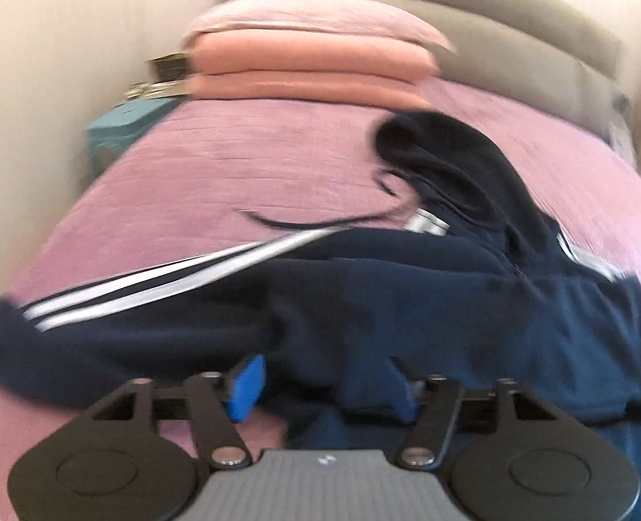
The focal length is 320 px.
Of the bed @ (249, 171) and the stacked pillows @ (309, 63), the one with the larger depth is the stacked pillows.
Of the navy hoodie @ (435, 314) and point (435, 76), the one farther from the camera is point (435, 76).
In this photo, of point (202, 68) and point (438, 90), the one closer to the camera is point (202, 68).
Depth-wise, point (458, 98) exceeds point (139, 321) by 66.7 centimeters.
